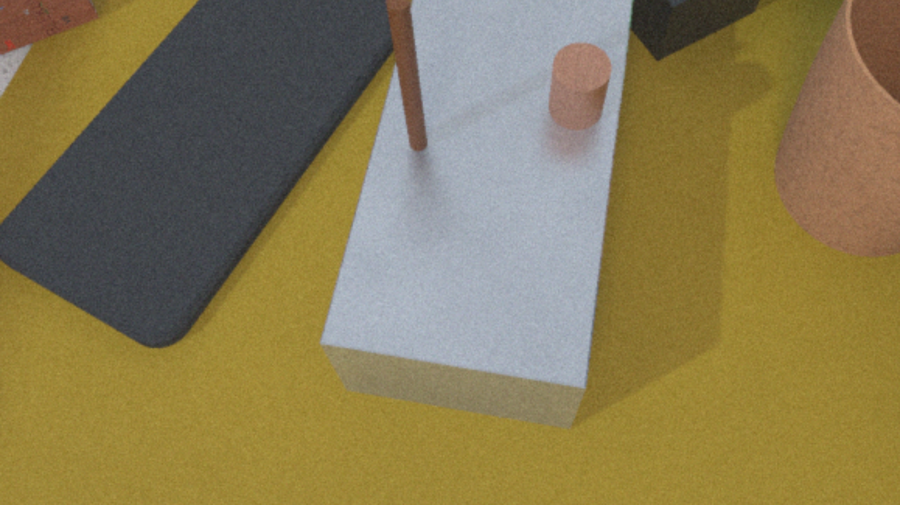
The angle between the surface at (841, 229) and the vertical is 6 degrees.
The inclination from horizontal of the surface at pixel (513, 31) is 0 degrees.
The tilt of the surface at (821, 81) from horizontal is 88 degrees.
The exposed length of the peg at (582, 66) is 2 cm.
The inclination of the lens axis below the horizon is 67 degrees.
